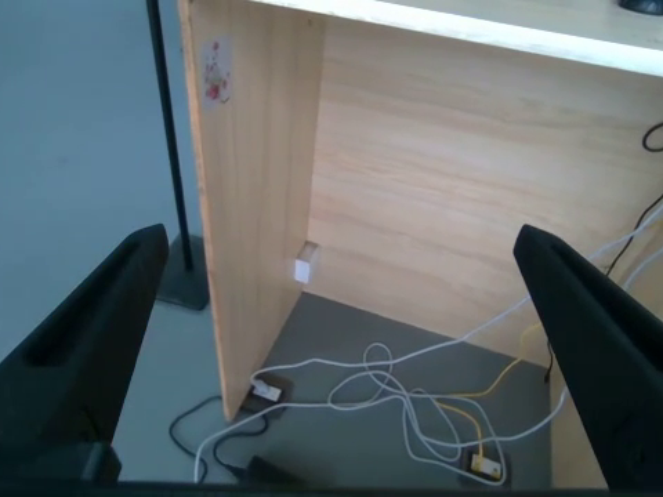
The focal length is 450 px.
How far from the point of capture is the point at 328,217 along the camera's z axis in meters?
1.17

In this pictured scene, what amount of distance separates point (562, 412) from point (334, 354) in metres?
0.57

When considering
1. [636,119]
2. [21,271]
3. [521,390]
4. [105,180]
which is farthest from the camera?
[105,180]

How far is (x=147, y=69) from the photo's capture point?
2.30 metres

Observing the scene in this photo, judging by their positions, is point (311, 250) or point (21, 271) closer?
point (311, 250)

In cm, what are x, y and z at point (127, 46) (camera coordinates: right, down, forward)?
(-112.4, -111.3, 246.0)

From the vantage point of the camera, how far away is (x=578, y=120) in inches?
34.26

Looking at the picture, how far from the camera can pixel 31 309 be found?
4.373ft

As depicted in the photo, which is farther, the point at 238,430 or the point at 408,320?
the point at 408,320

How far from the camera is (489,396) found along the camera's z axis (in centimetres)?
117.9

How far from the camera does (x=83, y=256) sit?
4.887ft

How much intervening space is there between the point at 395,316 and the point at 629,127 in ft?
2.36

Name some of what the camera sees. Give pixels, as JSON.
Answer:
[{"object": "loose cables", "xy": [406, 396]}]

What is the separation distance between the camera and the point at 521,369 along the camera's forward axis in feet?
4.05

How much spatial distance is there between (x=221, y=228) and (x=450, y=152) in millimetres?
543

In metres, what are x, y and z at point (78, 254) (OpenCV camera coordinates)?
(-0.857, 0.022, 1.492)

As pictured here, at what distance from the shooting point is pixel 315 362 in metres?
1.21

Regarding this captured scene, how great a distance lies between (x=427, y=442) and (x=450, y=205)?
0.57 metres
